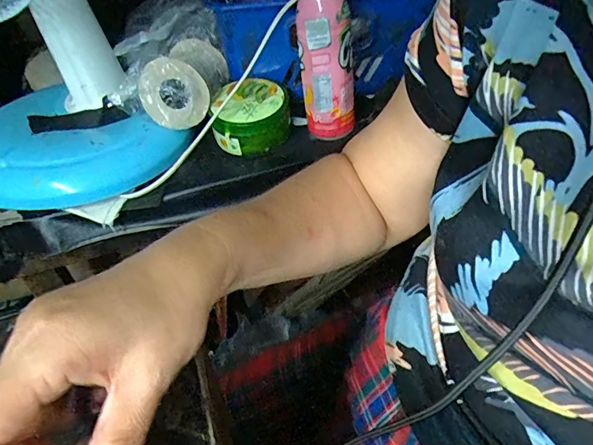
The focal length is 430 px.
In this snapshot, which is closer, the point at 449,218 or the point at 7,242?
the point at 449,218

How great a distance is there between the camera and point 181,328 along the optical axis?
19.1 centimetres

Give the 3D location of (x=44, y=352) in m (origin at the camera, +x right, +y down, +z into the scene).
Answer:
(-0.092, 0.047, 0.155)

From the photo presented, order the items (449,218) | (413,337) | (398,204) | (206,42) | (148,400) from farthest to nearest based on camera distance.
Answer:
(206,42)
(398,204)
(413,337)
(449,218)
(148,400)

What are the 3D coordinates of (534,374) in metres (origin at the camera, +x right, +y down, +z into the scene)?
(0.116, 0.074, 0.208)

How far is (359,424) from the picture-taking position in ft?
1.037

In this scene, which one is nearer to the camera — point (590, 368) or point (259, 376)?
point (590, 368)

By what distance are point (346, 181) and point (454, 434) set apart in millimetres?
183

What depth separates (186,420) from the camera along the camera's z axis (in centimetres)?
21.6

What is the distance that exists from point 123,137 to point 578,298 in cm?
50.6

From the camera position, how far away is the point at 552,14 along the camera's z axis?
0.619 ft

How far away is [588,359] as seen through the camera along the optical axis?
185 millimetres

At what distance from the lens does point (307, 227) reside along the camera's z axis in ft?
0.946

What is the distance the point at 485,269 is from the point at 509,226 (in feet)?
0.081

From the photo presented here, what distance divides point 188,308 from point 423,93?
18.5cm

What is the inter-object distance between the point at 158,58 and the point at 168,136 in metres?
0.093

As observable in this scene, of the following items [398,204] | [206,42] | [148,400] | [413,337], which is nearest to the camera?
[148,400]

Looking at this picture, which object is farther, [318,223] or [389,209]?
[389,209]

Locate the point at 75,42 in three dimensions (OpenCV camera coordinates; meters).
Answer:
(-0.281, -0.230, 0.543)

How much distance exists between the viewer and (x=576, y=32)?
0.579 feet

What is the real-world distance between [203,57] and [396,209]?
15.38 inches

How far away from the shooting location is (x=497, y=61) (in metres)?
0.202

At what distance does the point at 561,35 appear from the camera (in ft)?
0.586
